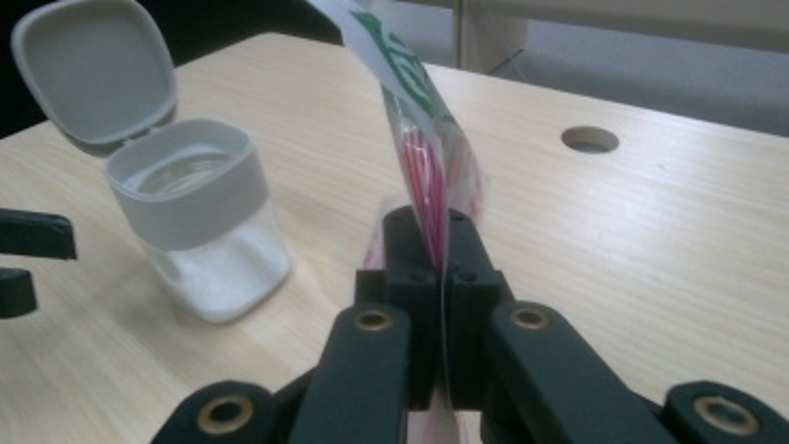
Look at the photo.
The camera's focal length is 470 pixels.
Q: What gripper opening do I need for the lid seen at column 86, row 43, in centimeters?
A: 7.3 centimeters
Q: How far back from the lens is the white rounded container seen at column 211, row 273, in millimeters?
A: 266 millimeters
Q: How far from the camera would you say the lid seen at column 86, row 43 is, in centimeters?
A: 24.8 centimeters
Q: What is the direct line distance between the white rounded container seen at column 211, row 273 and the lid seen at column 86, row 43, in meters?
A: 0.141 meters
